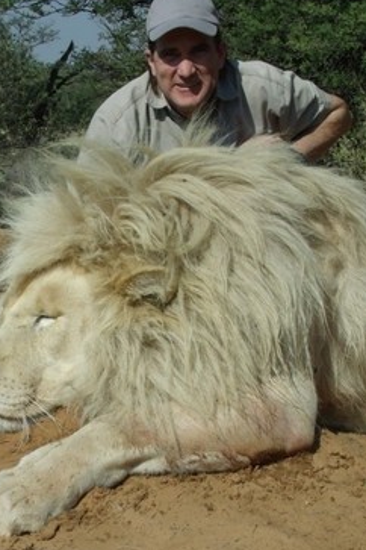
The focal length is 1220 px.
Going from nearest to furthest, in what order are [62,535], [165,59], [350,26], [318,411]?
[62,535], [318,411], [165,59], [350,26]

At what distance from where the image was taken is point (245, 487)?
361cm

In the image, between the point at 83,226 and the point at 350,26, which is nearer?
the point at 83,226

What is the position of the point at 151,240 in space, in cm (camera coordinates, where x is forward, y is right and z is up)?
(372, -9, 11)

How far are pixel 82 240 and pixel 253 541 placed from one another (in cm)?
109

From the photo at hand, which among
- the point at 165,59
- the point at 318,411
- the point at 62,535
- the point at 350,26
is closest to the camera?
the point at 62,535

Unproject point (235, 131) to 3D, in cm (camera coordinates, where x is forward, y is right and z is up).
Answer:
(521, 22, 61)

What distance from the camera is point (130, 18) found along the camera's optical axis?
11804mm

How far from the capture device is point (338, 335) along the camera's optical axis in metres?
3.98

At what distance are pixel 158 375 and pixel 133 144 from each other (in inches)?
35.2

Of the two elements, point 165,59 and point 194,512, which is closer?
point 194,512

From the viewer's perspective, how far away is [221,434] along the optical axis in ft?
11.9

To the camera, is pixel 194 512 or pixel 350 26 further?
pixel 350 26

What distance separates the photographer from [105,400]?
146 inches

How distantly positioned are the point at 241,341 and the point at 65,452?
0.61 meters

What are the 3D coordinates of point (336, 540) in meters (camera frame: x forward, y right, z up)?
(3.42, 0.43, -0.75)

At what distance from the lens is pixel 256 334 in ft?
12.1

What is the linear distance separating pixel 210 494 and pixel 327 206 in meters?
1.10

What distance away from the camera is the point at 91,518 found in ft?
11.3

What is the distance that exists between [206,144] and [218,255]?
21.2 inches

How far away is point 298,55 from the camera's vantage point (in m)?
10.2

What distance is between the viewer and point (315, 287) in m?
3.82

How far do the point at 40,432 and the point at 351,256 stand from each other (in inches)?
46.7
